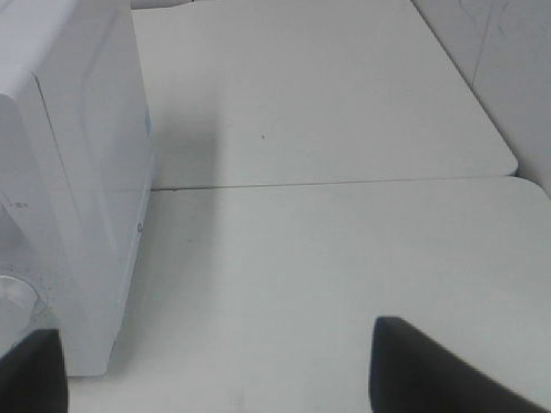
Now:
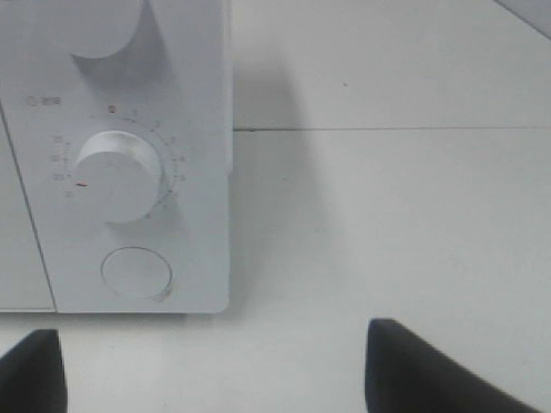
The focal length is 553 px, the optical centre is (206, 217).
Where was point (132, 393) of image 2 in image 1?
out of view
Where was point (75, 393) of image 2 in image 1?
out of view
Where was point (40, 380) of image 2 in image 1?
on the gripper
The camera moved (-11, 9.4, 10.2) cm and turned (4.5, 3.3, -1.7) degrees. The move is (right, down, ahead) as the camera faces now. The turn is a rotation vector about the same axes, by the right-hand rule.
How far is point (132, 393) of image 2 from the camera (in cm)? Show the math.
In image 1: out of view, so can't triangulate
Estimated depth ≈ 27.5 cm
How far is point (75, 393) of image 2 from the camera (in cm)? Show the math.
In image 1: out of view, so can't triangulate
Estimated depth ≈ 27.6 cm
